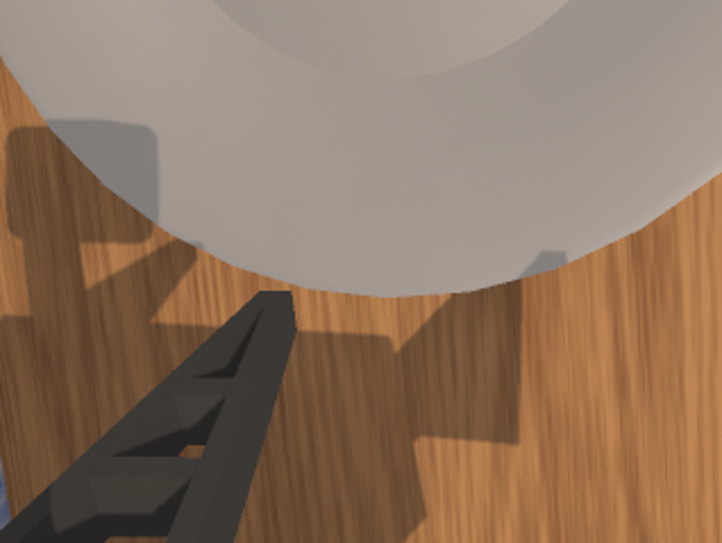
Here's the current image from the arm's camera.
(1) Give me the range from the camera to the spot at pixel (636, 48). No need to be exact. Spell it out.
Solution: One hundred ninety-four millimetres
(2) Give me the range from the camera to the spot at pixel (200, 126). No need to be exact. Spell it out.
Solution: Two hundred forty-nine millimetres
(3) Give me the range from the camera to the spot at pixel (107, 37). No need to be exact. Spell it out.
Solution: Two hundred fifty-six millimetres
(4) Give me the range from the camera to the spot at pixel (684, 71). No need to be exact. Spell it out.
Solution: One hundred eighty-six millimetres
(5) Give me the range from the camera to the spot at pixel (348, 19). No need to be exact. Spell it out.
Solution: Two hundred thirty-two millimetres
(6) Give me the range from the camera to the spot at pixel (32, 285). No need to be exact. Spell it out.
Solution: Three hundred six millimetres
